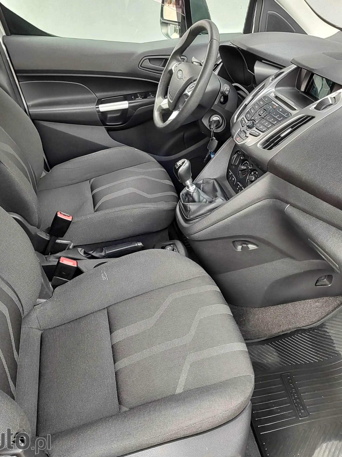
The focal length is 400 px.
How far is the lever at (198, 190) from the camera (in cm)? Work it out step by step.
Edges: (182, 159), (208, 213)
Actual size: about 16.5 cm
Size in the image = sqrt((208 - 182)^2 + (213 - 159)^2) = 60 px
Depth = focal length * actual size / size in the image = 400 * 16.5 / 60 = 110.0 cm
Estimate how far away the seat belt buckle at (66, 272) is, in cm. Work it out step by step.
Edges: (65, 257), (55, 288)
Actual size: about 8.1 cm
Size in the image = sqrt((65 - 55)^2 + (288 - 257)^2) = 33 px
Depth = focal length * actual size / size in the image = 400 * 8.1 / 33 = 98.2 cm
